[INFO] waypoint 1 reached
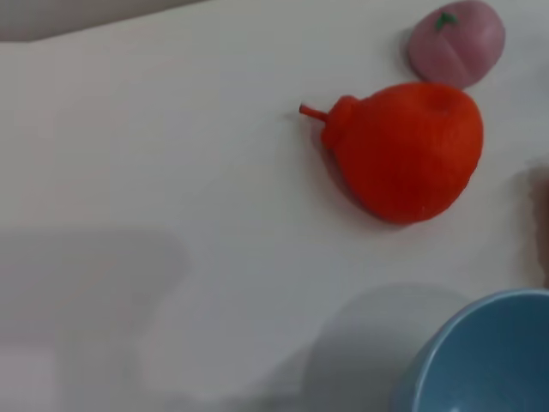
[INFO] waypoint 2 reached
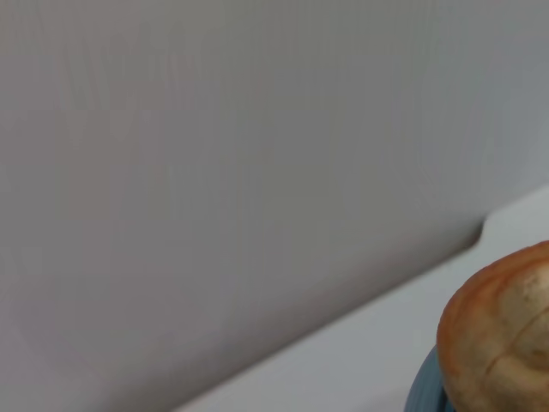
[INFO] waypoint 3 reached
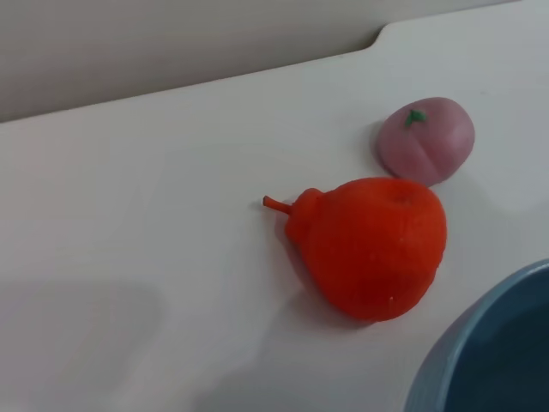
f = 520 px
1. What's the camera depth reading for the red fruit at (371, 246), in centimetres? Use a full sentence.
Relative to the camera, the red fruit at (371, 246) sits at a depth of 26.3 centimeters.
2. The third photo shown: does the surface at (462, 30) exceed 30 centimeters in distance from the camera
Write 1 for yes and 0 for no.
1
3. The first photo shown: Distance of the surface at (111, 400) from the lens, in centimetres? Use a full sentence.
The range from the camera to the surface at (111, 400) is 22.8 centimeters.
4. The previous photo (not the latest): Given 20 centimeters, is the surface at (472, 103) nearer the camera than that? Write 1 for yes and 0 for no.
0
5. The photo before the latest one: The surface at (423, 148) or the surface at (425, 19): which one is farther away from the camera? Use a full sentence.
Of the surface at (423, 148) and the surface at (425, 19), the more remote from the camera is the surface at (423, 148).
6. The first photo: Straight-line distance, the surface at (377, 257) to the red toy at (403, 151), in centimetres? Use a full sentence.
The distance of the surface at (377, 257) from the red toy at (403, 151) is about 6.4 centimeters.
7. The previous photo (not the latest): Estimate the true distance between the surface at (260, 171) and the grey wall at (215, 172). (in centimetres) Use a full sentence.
A straight line from the surface at (260, 171) to the grey wall at (215, 172) would be 3.0 centimeters long.
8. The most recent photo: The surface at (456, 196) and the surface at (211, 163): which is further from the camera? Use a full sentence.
Of the surface at (456, 196) and the surface at (211, 163), the one sitting further away is the surface at (456, 196).
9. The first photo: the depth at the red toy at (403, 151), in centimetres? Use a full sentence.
As far as I can tell, the red toy at (403, 151) is 27.4 centimeters from the camera.
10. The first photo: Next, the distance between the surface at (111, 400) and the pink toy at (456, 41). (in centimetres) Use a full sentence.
Taking depth into account, the surface at (111, 400) and the pink toy at (456, 41) are 30.6 centimeters apart.
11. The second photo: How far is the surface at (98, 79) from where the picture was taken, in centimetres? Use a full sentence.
As far as I can tell, the surface at (98, 79) is 23.4 centimeters from the camera.
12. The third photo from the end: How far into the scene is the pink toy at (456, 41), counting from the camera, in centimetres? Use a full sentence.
From where the picture was taken, the pink toy at (456, 41) is about 35.8 centimeters away.
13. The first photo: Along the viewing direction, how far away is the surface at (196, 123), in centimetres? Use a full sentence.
The surface at (196, 123) appears at a camera distance of 31.1 centimeters.
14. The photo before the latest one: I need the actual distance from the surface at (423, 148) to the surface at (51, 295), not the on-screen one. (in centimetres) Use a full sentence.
Going straight from the surface at (423, 148) to the surface at (51, 295) covers 26.6 centimeters.
